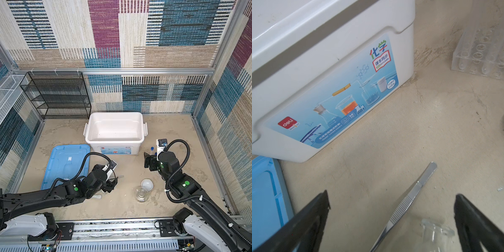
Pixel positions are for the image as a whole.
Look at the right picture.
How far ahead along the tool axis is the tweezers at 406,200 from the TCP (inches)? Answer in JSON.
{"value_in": 2.5}
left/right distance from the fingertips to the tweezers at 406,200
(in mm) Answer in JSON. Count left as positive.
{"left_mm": -23}
